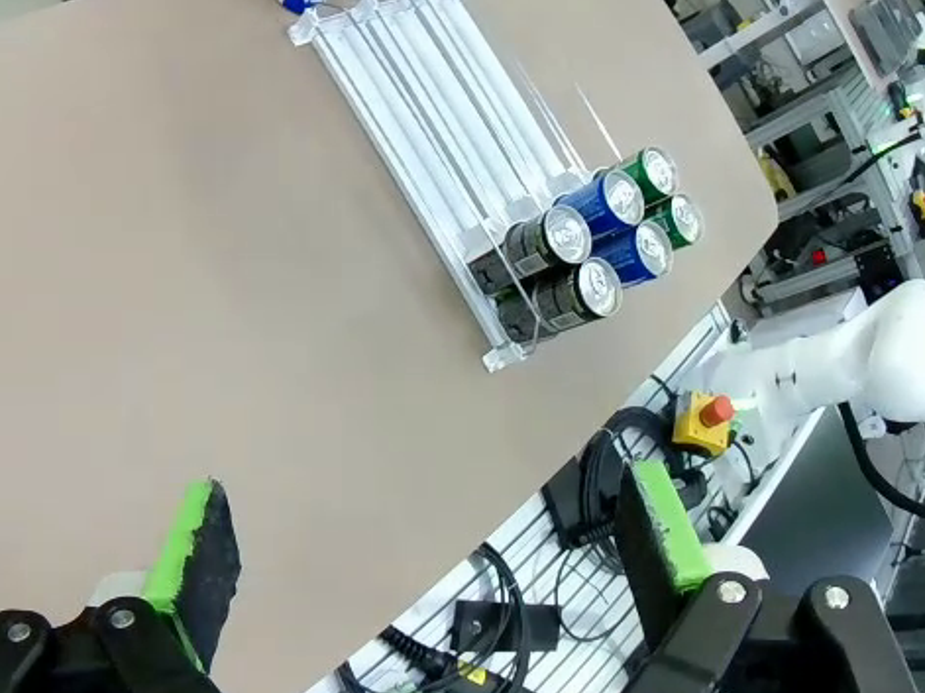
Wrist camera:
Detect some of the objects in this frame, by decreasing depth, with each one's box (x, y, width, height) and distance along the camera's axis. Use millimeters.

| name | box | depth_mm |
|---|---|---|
| red emergency stop button | [699, 395, 36, 33] | 884 |
| green soda can | [646, 194, 57, 55] | 635 |
| green soda can | [617, 147, 61, 61] | 635 |
| blue soda can | [593, 222, 81, 65] | 595 |
| blue soda can | [556, 169, 88, 69] | 590 |
| black soda can | [499, 259, 124, 85] | 573 |
| black soda can | [469, 206, 122, 88] | 572 |

